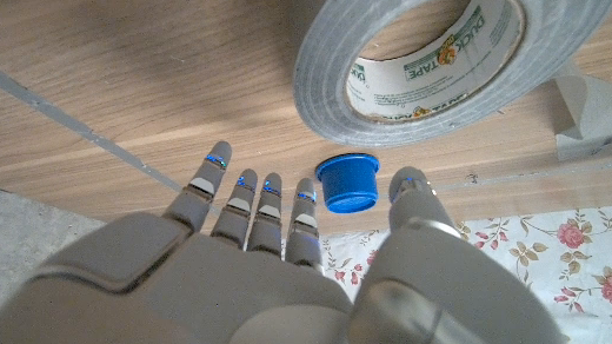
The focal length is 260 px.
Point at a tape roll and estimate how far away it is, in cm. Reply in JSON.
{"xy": [373, 104], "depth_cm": 16.4}
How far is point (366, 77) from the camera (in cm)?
16.9
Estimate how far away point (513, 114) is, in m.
0.25
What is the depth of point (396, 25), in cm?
15.6
